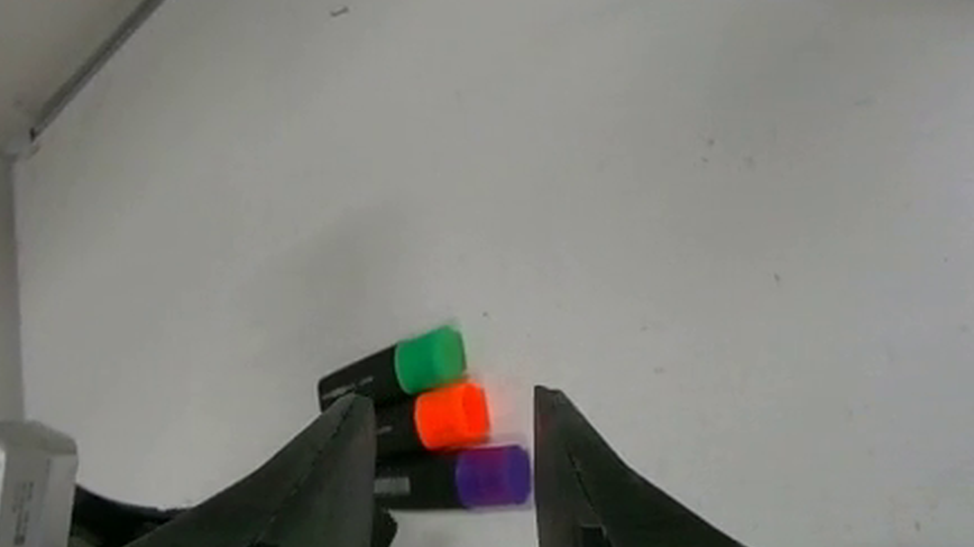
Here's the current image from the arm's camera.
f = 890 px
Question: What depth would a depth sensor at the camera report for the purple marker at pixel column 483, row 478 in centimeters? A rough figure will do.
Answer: It's roughly 39 cm from the lens.

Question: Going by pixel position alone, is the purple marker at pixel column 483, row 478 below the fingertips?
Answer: Yes.

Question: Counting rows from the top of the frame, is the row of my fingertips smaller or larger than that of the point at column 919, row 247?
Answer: The row number is larger for the fingertips.

